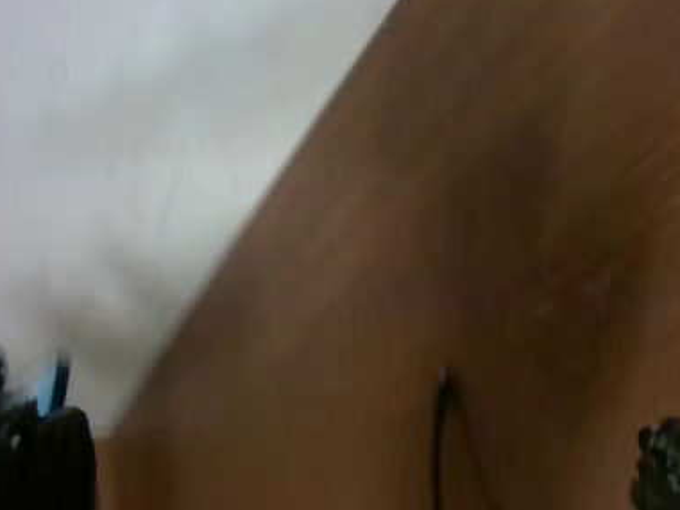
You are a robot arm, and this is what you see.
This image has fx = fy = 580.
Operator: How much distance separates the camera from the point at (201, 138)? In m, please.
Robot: 0.484m or so.
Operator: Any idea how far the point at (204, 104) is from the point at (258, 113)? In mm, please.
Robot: It comes to 45mm.
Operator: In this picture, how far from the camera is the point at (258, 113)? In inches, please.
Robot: Estimated at 18.8in.
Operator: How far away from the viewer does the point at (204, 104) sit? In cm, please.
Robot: Approximately 45.4cm.
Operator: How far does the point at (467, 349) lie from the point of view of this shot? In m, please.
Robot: Its depth is about 0.344m.
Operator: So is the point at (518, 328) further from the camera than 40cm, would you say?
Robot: no
